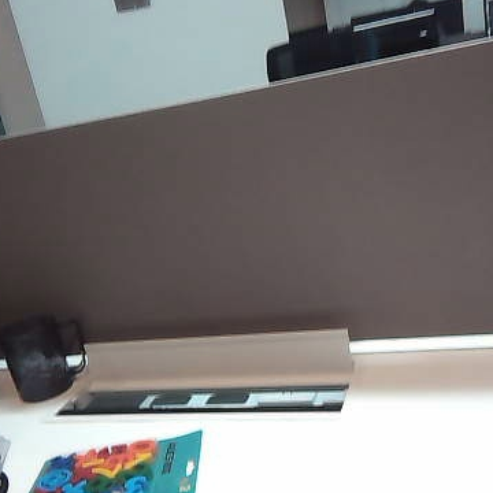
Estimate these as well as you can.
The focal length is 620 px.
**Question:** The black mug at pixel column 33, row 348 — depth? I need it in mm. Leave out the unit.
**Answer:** 829

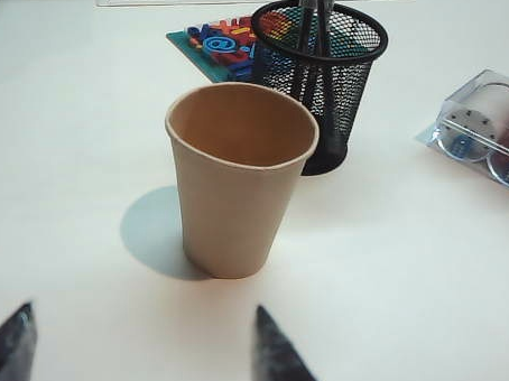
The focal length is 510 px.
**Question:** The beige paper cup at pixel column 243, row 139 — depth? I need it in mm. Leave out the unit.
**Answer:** 299

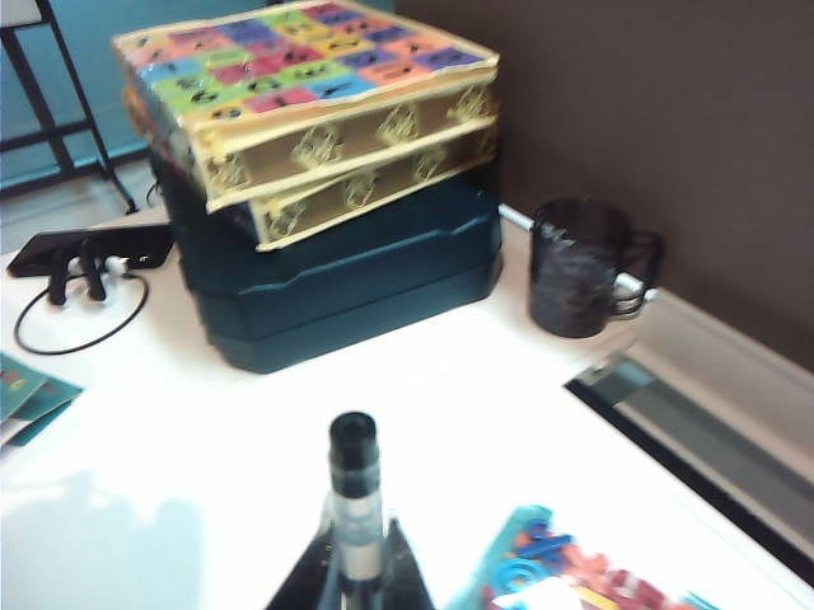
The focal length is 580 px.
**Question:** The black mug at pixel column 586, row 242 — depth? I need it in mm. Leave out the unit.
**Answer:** 479

